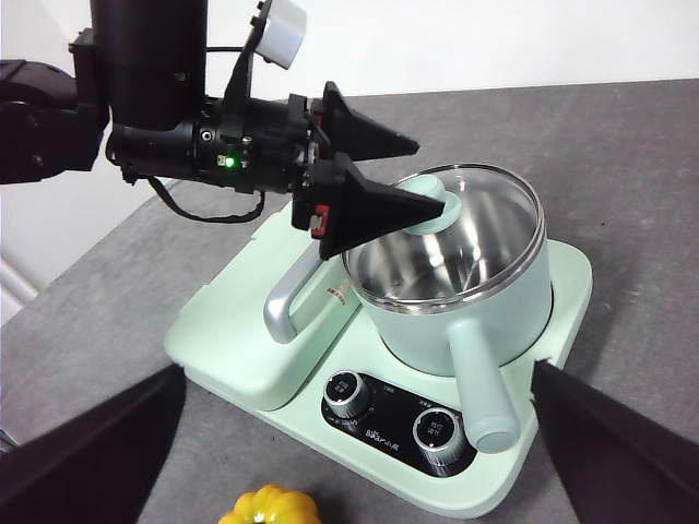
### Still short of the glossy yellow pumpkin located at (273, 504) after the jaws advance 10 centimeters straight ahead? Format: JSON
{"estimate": true}

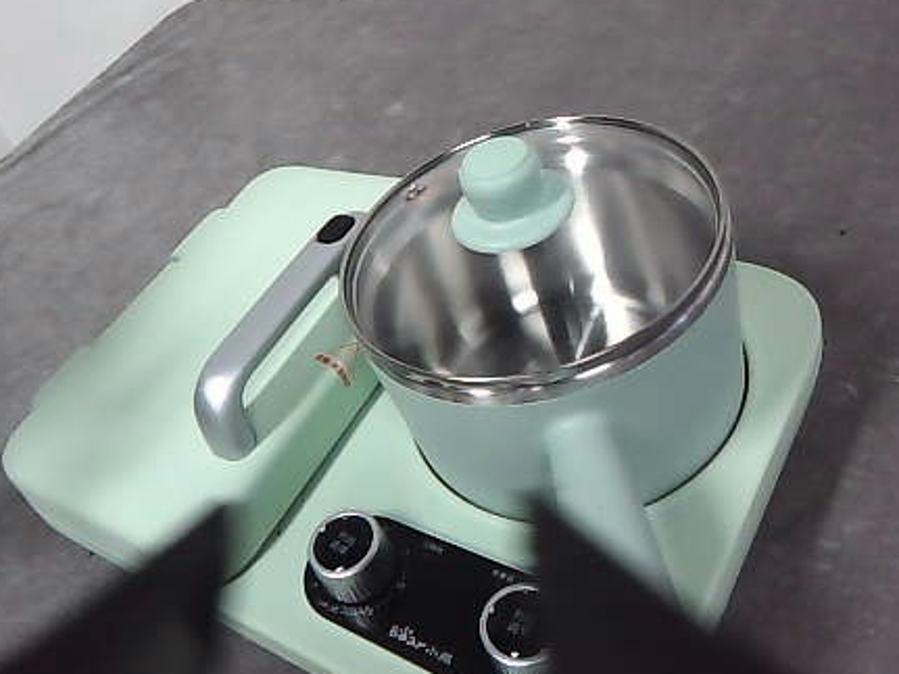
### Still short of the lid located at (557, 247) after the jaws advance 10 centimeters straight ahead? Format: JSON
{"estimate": true}

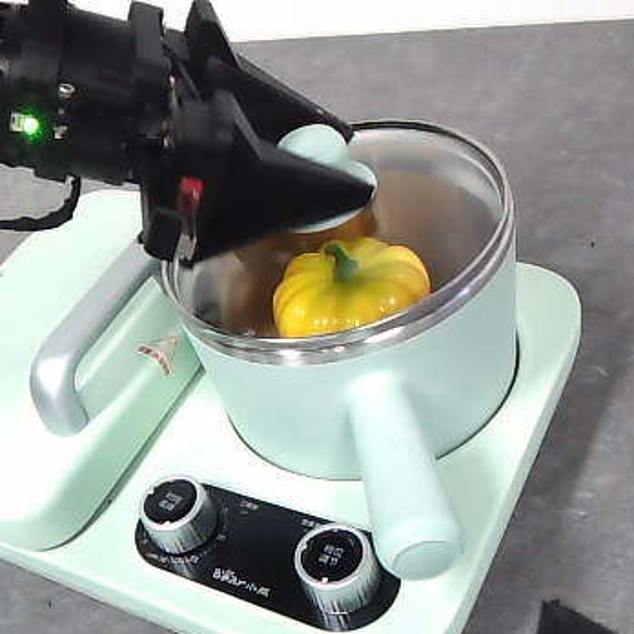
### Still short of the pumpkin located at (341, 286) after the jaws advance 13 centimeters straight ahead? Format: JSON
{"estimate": true}

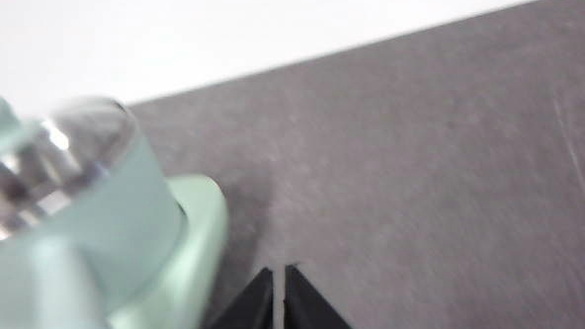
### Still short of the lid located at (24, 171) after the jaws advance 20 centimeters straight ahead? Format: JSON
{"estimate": false}

